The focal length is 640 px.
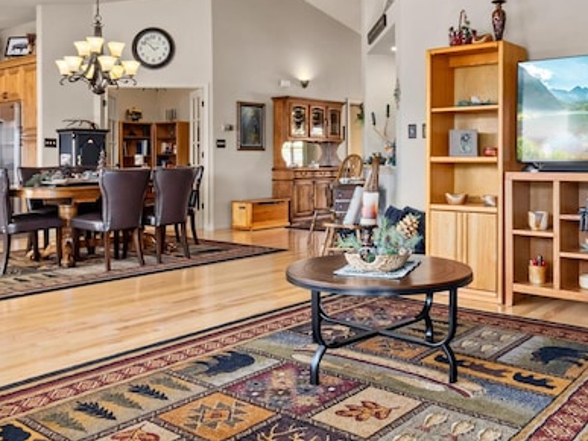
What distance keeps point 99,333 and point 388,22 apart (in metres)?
4.44

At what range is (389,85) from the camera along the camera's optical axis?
8.18m

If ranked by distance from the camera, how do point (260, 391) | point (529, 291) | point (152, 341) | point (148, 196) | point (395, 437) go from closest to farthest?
point (395, 437) → point (260, 391) → point (152, 341) → point (529, 291) → point (148, 196)

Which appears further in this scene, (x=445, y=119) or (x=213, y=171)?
(x=213, y=171)

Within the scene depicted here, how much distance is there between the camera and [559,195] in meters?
4.21

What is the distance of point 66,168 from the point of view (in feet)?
24.3

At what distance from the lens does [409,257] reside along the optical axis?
3262mm

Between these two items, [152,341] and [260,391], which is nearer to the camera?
[260,391]

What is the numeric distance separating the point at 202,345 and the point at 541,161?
8.89 ft

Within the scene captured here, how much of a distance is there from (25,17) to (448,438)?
9593mm

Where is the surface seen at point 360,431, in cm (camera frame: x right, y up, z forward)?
(25, -78, 237)

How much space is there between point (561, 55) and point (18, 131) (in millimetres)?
7985

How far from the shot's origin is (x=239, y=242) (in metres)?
8.00

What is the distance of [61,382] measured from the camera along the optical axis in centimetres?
299

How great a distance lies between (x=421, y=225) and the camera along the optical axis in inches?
214

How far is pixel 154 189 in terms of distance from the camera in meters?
6.34

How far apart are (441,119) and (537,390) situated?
273 cm

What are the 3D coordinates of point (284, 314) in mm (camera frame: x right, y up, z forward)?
(-55, -616, 4230)

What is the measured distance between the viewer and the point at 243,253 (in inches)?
275

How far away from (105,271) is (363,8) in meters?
4.34

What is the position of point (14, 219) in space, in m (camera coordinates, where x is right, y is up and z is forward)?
(-2.46, 0.01, 5.87)

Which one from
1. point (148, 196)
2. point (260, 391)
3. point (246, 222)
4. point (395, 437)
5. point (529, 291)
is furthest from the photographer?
point (246, 222)

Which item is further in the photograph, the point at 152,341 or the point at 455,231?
the point at 455,231
